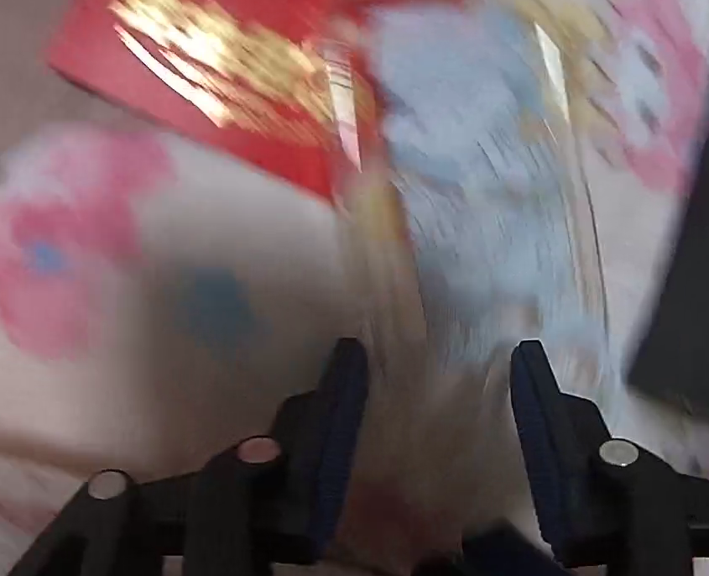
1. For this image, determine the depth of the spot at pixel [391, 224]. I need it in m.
0.127 m
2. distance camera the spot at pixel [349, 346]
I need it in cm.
11.3 cm
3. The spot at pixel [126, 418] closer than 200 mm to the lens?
yes
